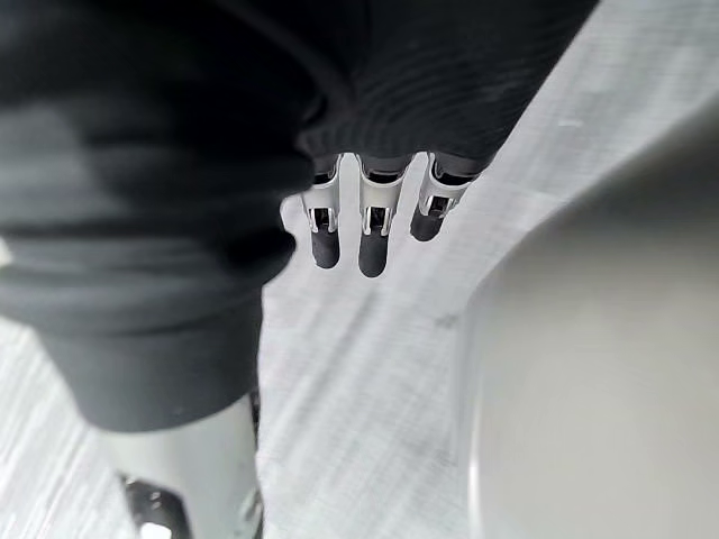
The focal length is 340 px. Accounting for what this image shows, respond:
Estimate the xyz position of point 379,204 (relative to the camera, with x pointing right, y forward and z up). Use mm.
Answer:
(14, 154, 36)

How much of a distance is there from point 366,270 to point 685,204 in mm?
196

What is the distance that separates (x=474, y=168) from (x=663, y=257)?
150mm

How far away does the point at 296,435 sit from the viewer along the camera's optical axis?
0.645 metres

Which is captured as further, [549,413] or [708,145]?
[708,145]

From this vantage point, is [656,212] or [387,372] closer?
[656,212]

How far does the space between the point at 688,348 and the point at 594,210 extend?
0.113m

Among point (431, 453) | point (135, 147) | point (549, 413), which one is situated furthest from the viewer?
point (431, 453)

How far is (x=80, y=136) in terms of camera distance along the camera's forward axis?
0.041 metres

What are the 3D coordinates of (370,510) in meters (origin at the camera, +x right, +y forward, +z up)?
(0.035, 0.571, -0.383)

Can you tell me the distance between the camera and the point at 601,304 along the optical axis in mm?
197

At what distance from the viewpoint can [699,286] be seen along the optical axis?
171mm

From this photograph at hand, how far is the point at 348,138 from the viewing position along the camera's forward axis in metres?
0.083

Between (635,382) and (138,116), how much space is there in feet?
0.753

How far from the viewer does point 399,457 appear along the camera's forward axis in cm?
57.3

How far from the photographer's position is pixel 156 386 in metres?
0.055

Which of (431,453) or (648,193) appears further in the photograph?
(431,453)

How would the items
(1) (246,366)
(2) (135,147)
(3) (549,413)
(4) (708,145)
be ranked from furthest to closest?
(4) (708,145) → (3) (549,413) → (1) (246,366) → (2) (135,147)

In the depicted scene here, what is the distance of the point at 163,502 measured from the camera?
0.057 metres

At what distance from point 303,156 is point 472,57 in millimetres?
37

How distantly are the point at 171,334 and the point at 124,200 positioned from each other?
0.071ft

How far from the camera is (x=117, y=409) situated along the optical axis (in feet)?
0.176

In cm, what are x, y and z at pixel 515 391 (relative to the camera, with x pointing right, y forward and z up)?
(11.0, 22.4, -7.1)
